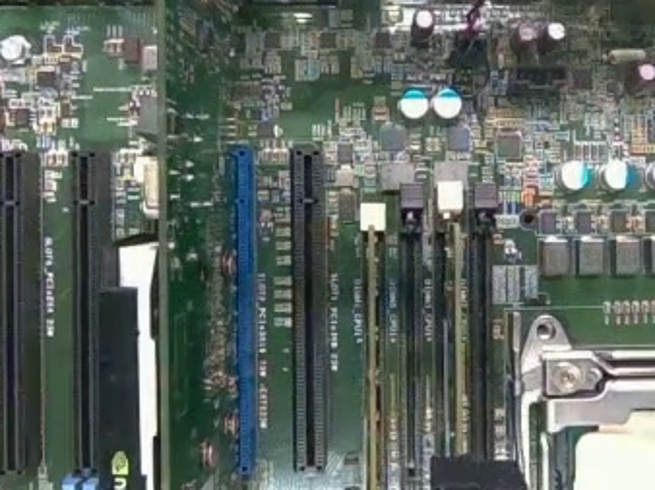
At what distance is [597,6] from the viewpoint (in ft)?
0.697

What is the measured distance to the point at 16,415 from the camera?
22.4 centimetres

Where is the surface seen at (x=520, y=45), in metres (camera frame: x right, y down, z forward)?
(0.054, -0.056, 0.207)

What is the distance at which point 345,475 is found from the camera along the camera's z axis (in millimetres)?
225

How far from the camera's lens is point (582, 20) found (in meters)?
0.213

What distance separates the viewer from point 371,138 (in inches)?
8.70

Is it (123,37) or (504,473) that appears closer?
(504,473)

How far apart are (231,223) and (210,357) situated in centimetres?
3.9

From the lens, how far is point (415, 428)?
0.725ft

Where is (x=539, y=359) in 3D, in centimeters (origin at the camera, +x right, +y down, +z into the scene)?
(6.1, 3.3, 21.7)

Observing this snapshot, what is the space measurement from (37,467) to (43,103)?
10.4cm

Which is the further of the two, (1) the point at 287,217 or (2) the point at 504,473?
(1) the point at 287,217

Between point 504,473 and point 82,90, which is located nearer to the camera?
point 504,473

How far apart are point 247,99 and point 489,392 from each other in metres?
0.109

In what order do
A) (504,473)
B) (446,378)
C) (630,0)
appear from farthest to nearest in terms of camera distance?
1. (446,378)
2. (630,0)
3. (504,473)

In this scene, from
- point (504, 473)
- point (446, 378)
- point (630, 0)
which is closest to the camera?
point (504, 473)

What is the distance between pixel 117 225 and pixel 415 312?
0.088 metres

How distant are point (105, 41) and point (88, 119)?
2.3 cm

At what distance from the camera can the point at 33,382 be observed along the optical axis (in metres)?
0.229

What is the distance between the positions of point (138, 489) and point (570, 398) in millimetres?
119

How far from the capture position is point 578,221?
216 mm

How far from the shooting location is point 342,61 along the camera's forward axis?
0.221 meters

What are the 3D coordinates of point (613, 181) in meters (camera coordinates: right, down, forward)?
(0.080, -0.018, 0.207)
